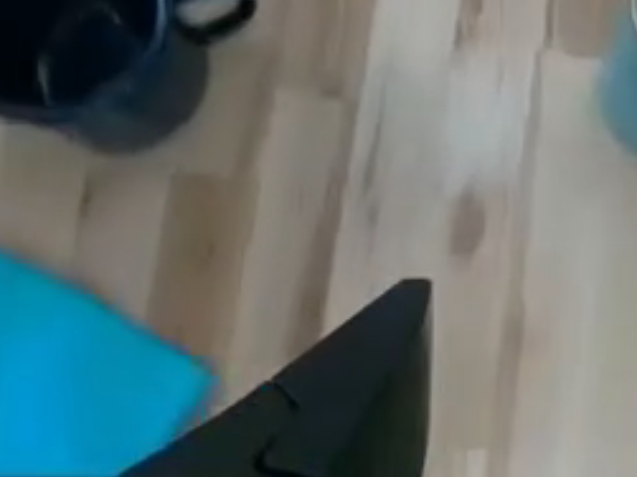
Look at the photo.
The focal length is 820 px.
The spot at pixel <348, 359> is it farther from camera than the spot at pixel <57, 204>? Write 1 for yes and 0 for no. 0
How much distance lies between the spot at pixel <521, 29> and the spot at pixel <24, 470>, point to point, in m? 0.321 m.
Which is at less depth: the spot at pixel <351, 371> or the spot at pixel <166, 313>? The spot at pixel <351, 371>.
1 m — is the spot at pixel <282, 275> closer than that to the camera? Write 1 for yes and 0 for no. 1
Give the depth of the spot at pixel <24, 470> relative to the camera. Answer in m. 0.411 m.
